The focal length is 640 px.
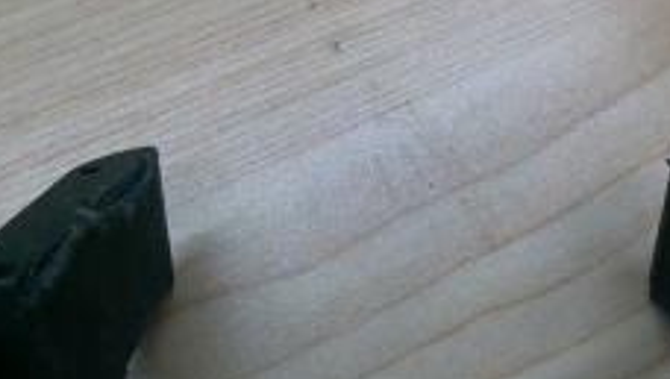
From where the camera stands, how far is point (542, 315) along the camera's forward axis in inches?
3.78

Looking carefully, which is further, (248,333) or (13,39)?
(13,39)

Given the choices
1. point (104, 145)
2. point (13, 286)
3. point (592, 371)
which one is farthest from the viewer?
point (104, 145)

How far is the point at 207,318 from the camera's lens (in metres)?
0.098

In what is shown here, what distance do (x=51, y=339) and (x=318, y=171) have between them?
54mm

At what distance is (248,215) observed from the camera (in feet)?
0.346

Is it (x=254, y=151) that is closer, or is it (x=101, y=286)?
(x=101, y=286)

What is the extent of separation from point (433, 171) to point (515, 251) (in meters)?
0.019

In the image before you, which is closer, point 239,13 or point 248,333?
point 248,333

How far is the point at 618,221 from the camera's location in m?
0.103

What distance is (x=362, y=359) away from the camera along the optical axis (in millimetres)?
94

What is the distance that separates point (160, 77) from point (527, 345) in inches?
3.09

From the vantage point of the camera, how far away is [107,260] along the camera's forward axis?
7.5 centimetres

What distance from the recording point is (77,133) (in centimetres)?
11.4

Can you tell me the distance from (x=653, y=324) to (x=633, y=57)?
5.1cm

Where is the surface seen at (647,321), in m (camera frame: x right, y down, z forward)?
(0.048, 0.020, 0.095)

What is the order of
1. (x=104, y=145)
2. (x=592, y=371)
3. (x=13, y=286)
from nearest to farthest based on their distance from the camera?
(x=13, y=286) < (x=592, y=371) < (x=104, y=145)

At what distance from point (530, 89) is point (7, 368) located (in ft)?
0.301

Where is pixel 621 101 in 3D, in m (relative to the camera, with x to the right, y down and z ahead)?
(0.052, -0.016, 0.113)

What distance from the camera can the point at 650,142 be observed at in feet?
0.357

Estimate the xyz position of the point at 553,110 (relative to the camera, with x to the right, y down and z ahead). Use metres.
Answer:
(0.039, -0.014, 0.112)

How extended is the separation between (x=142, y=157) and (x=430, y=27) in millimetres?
61

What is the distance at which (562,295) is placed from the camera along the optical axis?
9.8 cm
